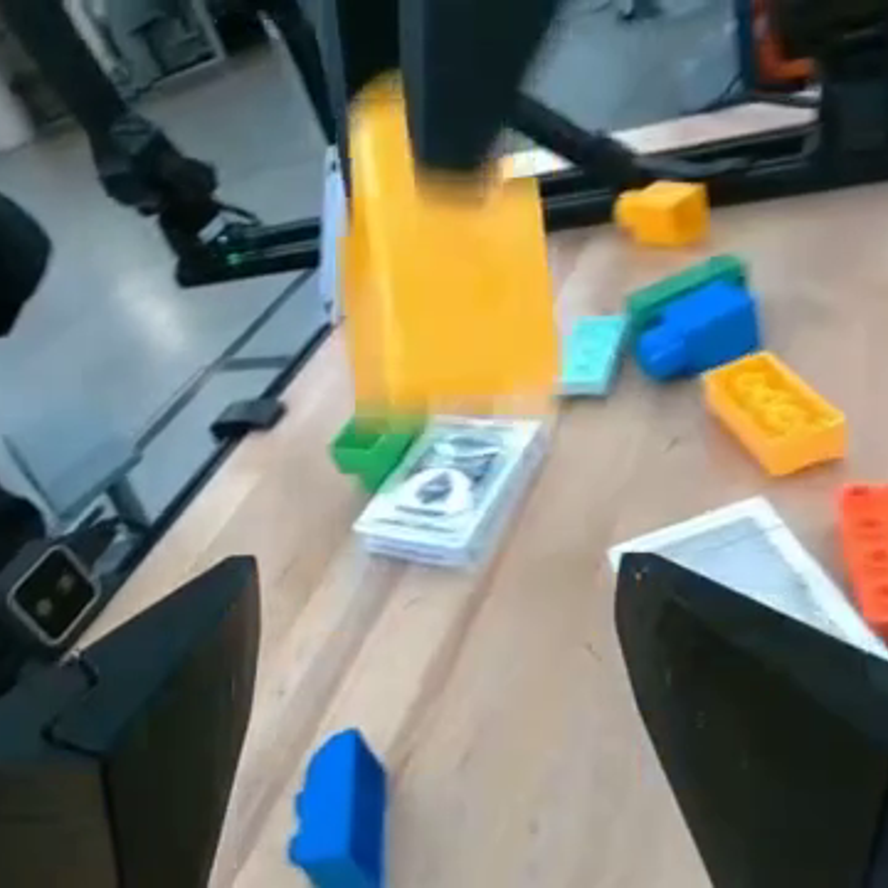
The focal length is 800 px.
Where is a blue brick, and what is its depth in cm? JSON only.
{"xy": [336, 847], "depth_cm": 26.0}
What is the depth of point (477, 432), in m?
0.43
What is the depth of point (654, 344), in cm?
41.9
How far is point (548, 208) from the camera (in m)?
0.62
